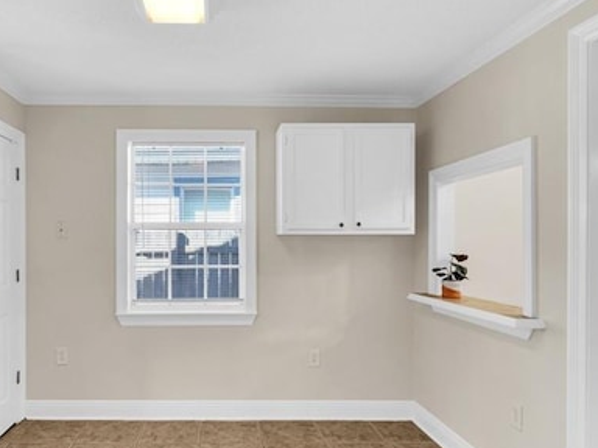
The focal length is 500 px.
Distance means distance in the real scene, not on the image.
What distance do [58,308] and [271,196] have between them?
73.0 inches

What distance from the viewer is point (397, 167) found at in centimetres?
371

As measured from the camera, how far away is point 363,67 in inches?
132

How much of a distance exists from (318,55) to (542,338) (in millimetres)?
1945

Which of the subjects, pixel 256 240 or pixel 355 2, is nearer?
pixel 355 2

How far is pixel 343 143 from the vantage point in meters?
3.64

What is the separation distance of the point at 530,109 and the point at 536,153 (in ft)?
0.76

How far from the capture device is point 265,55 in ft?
9.90

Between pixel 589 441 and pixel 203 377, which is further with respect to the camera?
pixel 203 377

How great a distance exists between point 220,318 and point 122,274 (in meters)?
0.82

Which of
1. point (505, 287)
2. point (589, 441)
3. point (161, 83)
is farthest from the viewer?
point (505, 287)

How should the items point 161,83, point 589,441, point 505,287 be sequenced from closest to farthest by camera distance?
point 589,441
point 161,83
point 505,287

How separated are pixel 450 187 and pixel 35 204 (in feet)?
10.0

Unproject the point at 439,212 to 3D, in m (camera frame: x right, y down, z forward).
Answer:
(0.96, -0.07, 3.72)

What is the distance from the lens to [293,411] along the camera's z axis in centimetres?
378

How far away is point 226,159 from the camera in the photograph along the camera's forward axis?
12.7 ft

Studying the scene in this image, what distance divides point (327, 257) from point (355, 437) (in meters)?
1.32

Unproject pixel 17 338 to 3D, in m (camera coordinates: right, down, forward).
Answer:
(-2.08, 0.85, 3.36)

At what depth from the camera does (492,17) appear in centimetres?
271

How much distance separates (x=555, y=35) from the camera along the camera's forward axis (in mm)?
2559

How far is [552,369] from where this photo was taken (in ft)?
8.06

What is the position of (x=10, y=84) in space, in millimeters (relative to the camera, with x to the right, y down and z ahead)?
(-1998, -970, 3224)

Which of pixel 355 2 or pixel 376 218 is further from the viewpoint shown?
pixel 376 218
